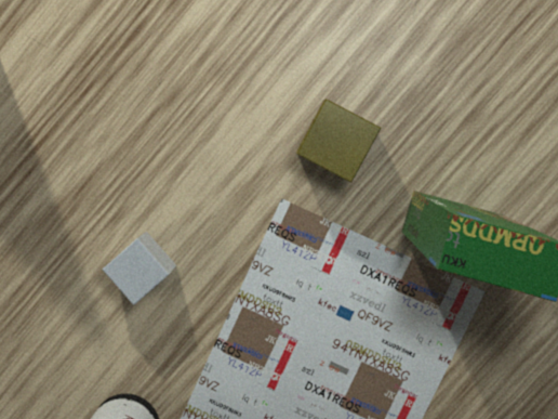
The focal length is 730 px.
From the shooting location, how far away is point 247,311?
0.71 metres

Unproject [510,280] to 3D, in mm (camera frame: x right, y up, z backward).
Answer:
(161, -49, -522)

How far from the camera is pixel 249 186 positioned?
69.7 cm

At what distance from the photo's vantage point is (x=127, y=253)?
663 mm

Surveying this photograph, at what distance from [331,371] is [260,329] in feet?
0.26

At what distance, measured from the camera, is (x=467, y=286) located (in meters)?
0.70

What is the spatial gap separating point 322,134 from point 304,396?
10.22 inches

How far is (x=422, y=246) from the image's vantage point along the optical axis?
0.59 meters

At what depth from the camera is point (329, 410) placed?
28.39 inches

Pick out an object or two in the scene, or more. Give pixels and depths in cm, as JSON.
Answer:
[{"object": "box", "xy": [487, 246], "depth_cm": 52.0}, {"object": "cube", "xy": [140, 267], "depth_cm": 66.4}, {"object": "block", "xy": [337, 140], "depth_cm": 63.6}]

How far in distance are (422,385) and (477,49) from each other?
0.32m

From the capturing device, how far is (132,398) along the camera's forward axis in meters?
0.71

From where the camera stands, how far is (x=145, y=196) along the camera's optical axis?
70.0 cm

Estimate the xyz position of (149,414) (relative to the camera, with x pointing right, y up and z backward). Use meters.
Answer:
(-0.124, -0.195, -0.707)
